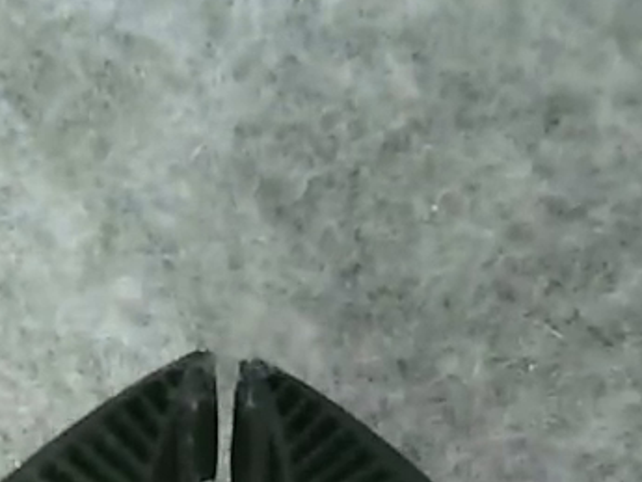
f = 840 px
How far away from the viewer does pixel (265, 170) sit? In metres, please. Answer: 0.133 m.
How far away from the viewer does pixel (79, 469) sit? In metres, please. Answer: 0.099 m.
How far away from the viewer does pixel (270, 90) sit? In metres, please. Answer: 0.130 m.
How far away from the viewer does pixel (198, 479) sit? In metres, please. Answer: 0.114 m.
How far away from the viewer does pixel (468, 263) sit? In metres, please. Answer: 0.137 m.
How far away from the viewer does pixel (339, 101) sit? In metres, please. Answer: 0.131 m.
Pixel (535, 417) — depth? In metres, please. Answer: 0.143 m.
